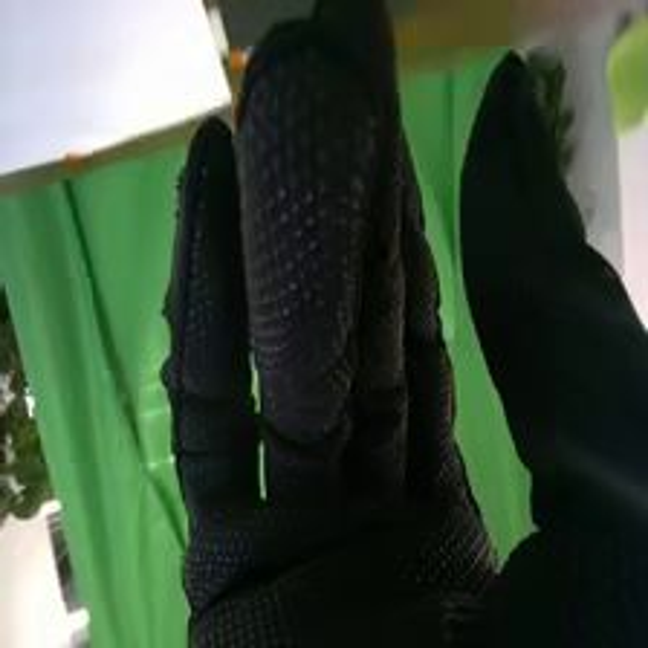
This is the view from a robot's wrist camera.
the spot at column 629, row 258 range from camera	2.267 metres.
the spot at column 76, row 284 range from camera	1.120 metres.
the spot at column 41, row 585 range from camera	2.527 metres.
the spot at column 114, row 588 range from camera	1.228 metres.
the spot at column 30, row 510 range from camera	2.312 metres.
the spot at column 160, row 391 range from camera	1.194 metres.
